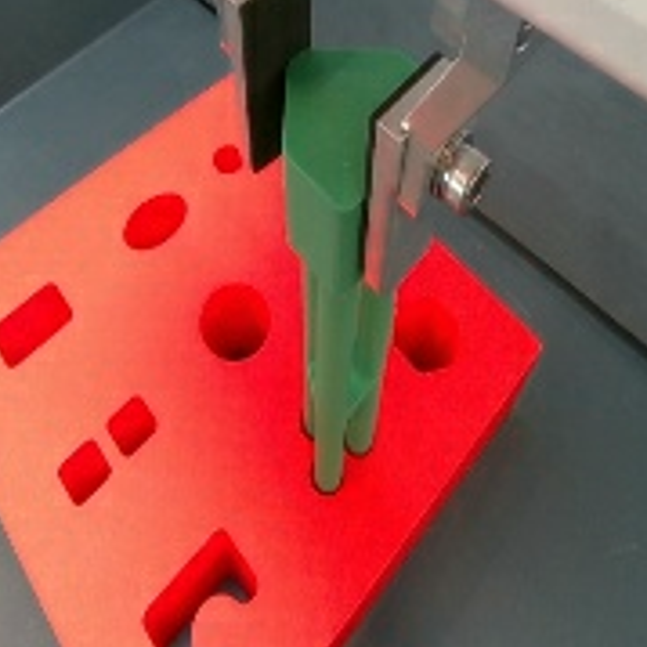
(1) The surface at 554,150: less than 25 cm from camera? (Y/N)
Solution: N
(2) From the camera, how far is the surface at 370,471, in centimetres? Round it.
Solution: 25 cm
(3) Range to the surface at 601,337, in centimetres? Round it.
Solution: 35 cm
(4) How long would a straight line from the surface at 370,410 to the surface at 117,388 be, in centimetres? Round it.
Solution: 12 cm
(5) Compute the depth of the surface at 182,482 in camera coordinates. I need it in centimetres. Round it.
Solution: 24 cm
